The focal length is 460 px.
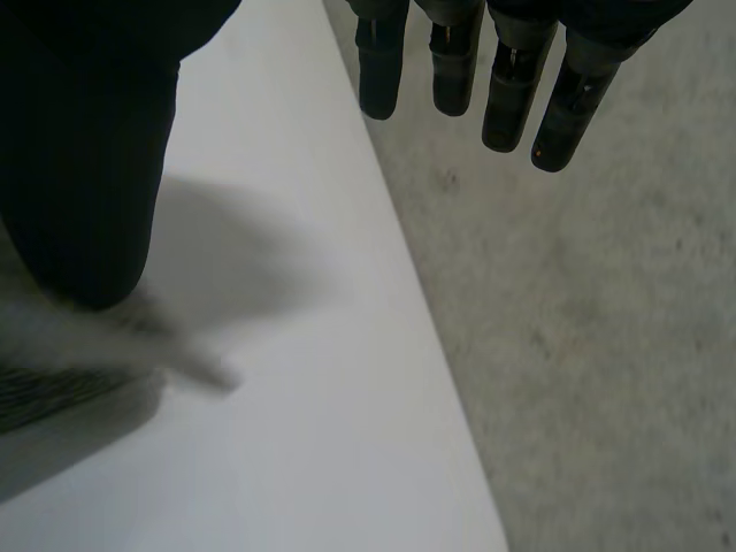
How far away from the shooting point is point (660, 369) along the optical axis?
0.453 metres

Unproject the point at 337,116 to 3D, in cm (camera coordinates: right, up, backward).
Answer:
(-2.8, 16.8, -48.8)

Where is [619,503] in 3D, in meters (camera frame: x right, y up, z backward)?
(0.271, -0.245, -0.476)

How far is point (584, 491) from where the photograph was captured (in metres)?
0.488

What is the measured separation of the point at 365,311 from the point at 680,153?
0.341 metres

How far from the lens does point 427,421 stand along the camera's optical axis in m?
0.457

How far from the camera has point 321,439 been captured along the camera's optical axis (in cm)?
32.9

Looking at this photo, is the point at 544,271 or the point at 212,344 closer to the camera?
the point at 212,344

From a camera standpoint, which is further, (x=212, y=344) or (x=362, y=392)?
(x=362, y=392)

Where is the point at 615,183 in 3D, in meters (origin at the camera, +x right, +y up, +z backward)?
(0.256, 0.090, -0.458)

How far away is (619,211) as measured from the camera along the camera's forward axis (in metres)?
0.459

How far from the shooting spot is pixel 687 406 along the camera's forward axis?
44.6 centimetres

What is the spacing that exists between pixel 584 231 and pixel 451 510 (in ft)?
1.033

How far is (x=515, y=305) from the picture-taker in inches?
19.88

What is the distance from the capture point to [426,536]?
39.9 centimetres

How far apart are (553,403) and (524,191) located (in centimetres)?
23.4

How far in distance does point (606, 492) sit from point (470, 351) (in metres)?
0.203

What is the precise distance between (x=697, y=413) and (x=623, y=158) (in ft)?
0.865

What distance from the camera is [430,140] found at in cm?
53.1

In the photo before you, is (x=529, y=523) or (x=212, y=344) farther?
(x=529, y=523)

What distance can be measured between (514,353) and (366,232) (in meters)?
0.217
